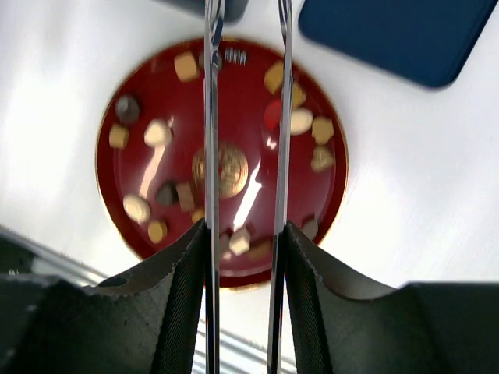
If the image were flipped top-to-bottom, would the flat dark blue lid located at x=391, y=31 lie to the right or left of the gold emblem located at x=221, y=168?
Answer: right
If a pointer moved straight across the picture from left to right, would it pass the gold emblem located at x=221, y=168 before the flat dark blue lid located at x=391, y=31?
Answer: yes
